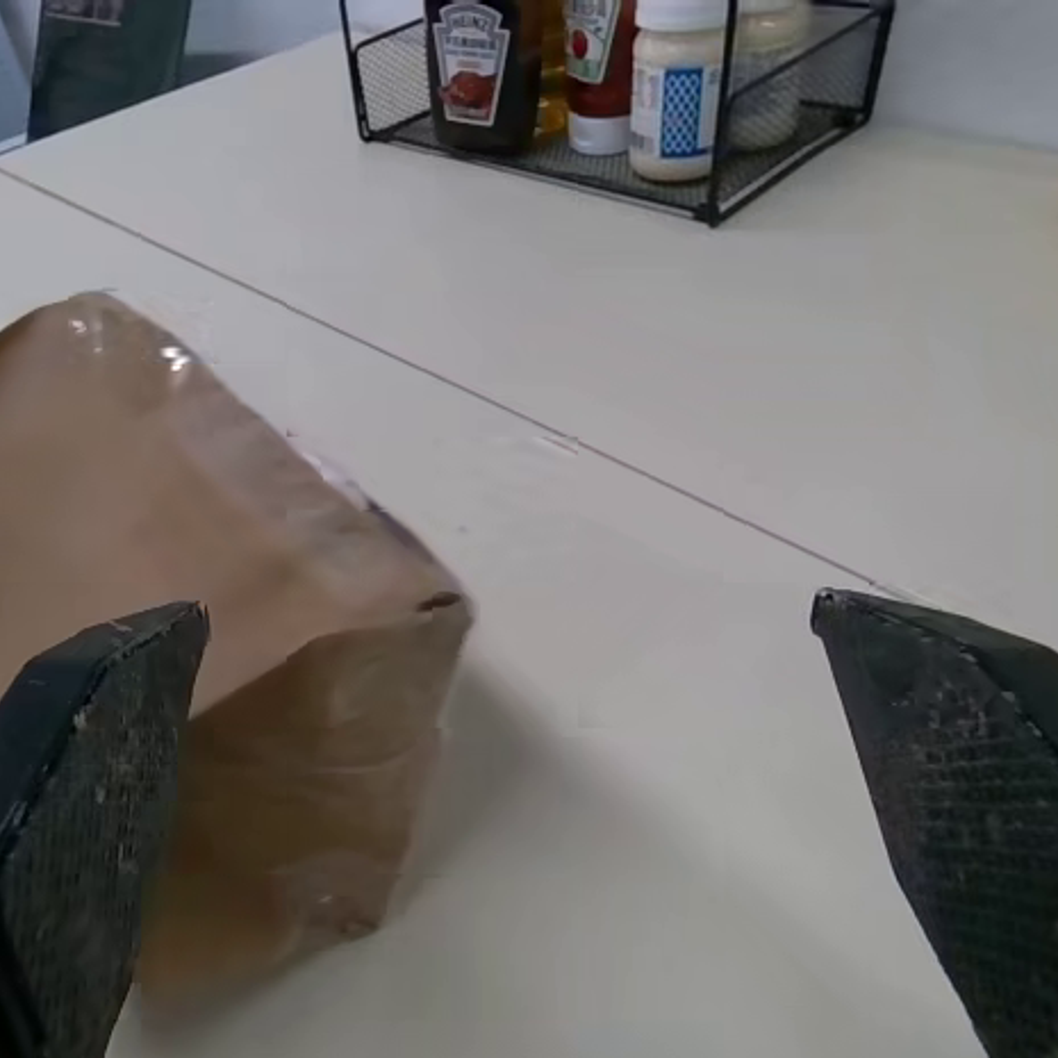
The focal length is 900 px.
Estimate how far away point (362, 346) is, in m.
0.46
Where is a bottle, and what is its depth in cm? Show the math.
Location: (485, 44)
Endpoints: (431, 77), (538, 77)
Size in pixels = 538 - 431 = 107 px
Physical size ≈ 7.4 cm
Depth = focal length · physical size / size in pixels = 900 · 7.4 / 107 = 62.2 cm
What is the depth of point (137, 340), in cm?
25.8
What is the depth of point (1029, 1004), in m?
0.07
